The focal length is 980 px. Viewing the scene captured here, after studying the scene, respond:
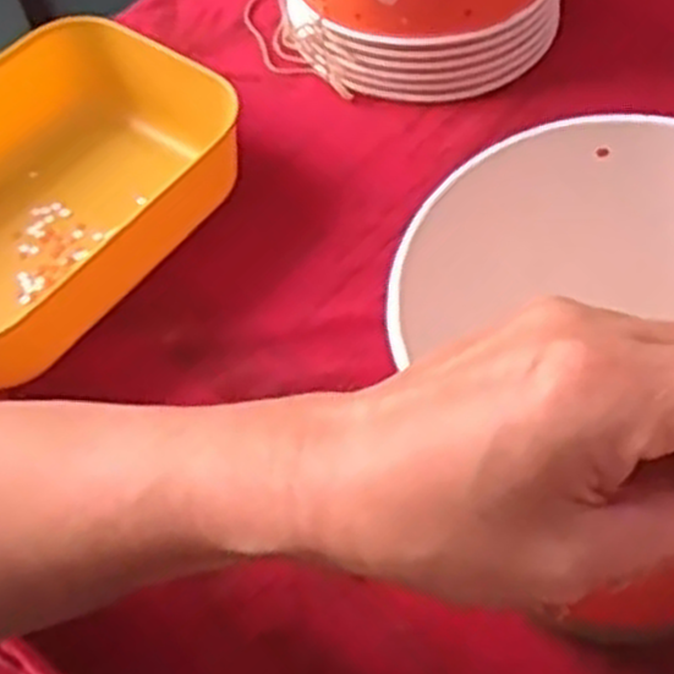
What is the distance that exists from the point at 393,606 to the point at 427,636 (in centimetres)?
1.8

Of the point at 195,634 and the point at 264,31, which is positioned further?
the point at 264,31

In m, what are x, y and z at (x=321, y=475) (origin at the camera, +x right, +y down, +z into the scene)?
(-0.004, 0.034, 0.254)

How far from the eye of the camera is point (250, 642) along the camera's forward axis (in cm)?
41.8

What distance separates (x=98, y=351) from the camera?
0.479 m

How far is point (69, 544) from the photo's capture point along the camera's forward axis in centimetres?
30.3

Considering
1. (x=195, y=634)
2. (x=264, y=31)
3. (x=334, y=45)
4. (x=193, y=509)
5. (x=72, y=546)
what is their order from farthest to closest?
(x=264, y=31) → (x=334, y=45) → (x=195, y=634) → (x=72, y=546) → (x=193, y=509)

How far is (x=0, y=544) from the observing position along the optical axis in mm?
309

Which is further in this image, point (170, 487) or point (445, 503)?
point (170, 487)

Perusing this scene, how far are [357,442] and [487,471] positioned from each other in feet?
0.129

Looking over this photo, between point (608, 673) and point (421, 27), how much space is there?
0.325 metres

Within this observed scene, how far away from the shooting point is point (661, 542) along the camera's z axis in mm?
245

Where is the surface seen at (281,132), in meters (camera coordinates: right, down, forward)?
(-0.032, -0.117, 0.557)

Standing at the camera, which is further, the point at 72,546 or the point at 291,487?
the point at 72,546

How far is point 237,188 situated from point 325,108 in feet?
0.262

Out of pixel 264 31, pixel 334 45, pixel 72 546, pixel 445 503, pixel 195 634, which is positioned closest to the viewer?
pixel 445 503

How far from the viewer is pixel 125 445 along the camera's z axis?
0.304 meters

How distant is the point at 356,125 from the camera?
553 millimetres

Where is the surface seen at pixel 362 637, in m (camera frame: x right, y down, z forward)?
(0.011, 0.118, 0.415)

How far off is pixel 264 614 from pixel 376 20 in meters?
0.304

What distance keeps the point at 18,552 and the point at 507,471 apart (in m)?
0.159

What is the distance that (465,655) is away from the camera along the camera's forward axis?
15.92 inches

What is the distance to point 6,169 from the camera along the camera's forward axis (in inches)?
21.36
